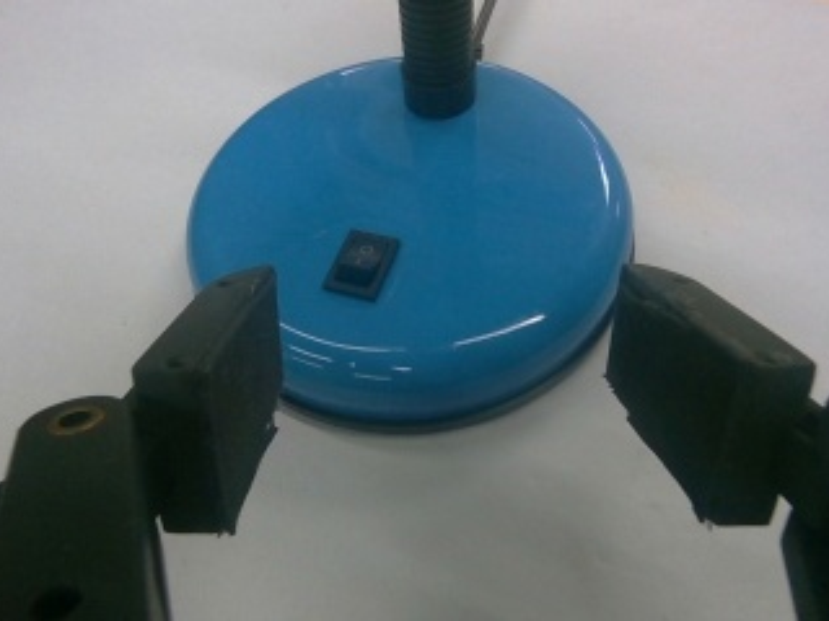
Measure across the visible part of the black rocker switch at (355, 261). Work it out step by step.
Physical span ~ 1.4 cm
Opposite edges: (339, 255), (384, 273)
Span in pixels = sqrt((384 - 339)**2 + (273 - 255)**2) = 48 px
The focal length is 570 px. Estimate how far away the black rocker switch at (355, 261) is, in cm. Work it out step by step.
Depth = focal length * physical span / span in pixels = 570 * 1.4 / 48 = 16.6 cm
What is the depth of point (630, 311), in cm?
9.3
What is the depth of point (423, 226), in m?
0.161
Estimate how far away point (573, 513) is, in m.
0.140
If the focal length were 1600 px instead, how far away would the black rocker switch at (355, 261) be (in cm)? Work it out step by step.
Depth = focal length * physical span / span in pixels = 1600 * 1.4 / 48 = 46.7 cm
